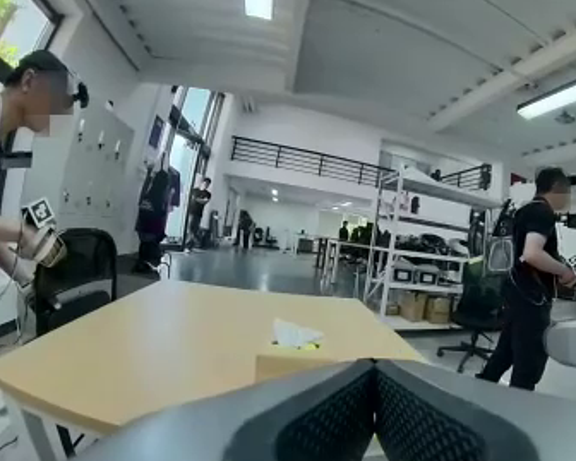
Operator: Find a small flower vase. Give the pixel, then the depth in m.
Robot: I don't see the small flower vase anywhere in the frame.
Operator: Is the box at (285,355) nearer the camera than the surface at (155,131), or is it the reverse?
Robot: The box at (285,355)
